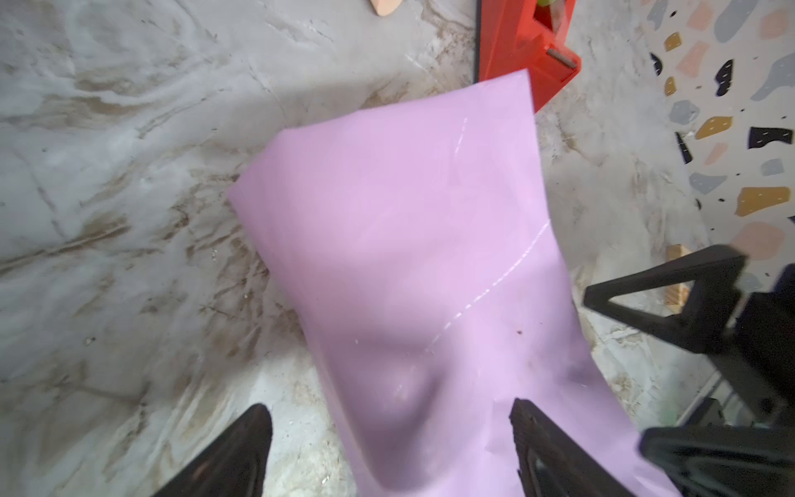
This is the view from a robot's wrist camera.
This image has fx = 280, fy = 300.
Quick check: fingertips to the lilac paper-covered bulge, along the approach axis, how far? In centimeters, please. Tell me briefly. About 4.8cm.
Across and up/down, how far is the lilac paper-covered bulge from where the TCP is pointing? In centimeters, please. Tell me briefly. Shift it 0.1cm to the right and 5.7cm up.
